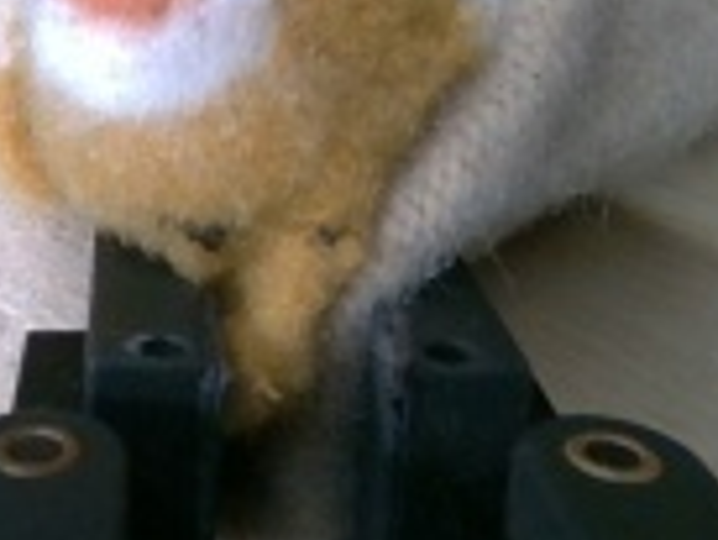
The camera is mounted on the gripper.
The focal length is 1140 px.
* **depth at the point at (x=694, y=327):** 0.117 metres
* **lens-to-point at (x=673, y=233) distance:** 0.119 metres
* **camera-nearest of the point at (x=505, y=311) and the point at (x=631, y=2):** the point at (x=631, y=2)
